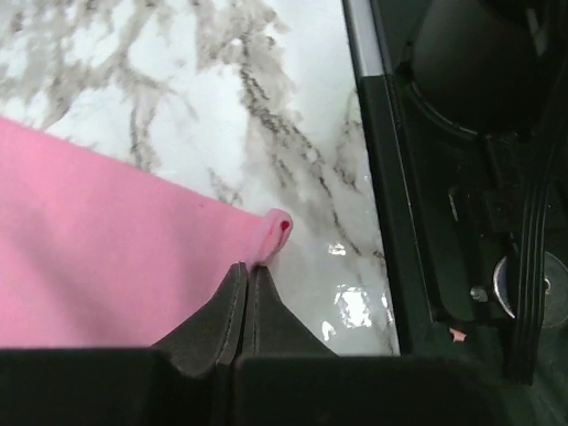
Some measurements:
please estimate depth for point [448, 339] roughly 0.159 m
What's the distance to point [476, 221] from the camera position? roughly 0.167 m
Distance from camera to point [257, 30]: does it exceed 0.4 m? no
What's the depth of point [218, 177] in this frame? roughly 0.177 m
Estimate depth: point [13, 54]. roughly 0.193 m
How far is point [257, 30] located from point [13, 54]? roughly 0.112 m
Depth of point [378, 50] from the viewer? roughly 0.203 m
